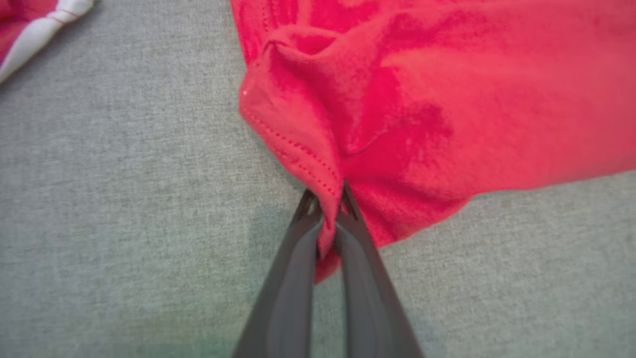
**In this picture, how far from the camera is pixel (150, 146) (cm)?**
9.4 cm

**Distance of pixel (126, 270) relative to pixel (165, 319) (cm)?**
2.3 cm

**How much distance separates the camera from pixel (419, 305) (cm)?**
9.2 cm

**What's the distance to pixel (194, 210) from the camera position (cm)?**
9.1 cm

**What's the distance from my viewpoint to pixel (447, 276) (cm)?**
9.3 cm

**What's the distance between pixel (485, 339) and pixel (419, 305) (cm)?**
3.1 cm

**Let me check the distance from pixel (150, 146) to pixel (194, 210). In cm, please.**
3.0 cm

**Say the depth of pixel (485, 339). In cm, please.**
9.2 cm

